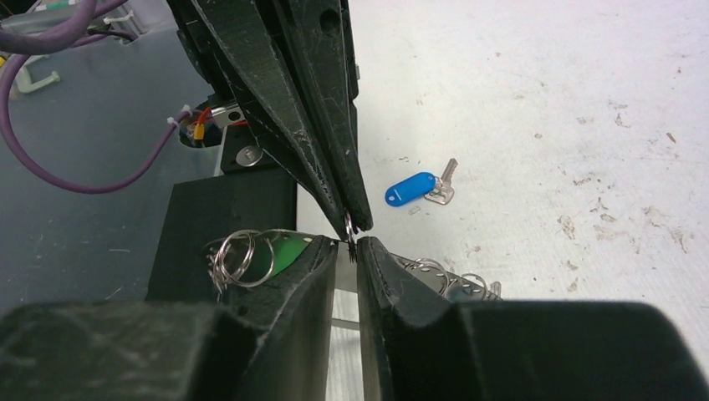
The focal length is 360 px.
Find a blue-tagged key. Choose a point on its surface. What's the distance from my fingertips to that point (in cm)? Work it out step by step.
Where the fingertips would meet: at (344, 244), depth ≈ 14.9 cm
Blue-tagged key: at (417, 185), depth ≈ 33.3 cm
Ahead = object depth − fingertip depth = 33.3 − 14.9 = 18.4 cm
Right of the fingertips ≈ 6.3 cm
Down from the fingertips ≈ -3.1 cm
Total distance = √(ahead² + right² + down²) = √(18.4² + 6.3² + (-3.1)²) = 19.7 cm
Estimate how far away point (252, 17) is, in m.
0.127
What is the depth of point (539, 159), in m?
0.333
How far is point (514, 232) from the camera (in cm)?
29.6
